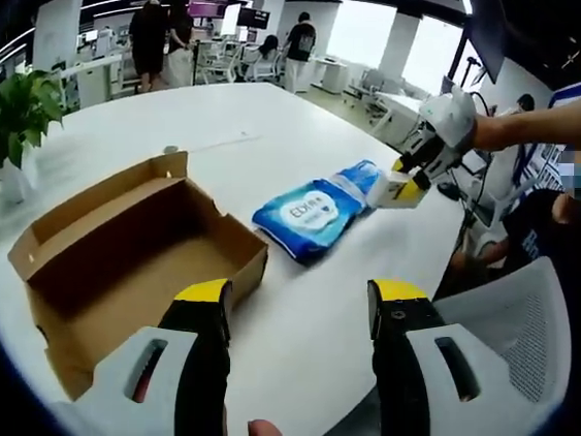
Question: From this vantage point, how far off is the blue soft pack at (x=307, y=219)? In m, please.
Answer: Maybe 0.34 meters.

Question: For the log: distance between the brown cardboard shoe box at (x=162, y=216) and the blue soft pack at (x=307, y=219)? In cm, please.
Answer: I'd say 22 centimeters.

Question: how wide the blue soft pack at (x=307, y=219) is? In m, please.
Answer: Best guess: 0.12 meters.

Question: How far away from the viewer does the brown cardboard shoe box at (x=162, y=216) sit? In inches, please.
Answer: Roughly 10 inches from the viewpoint.

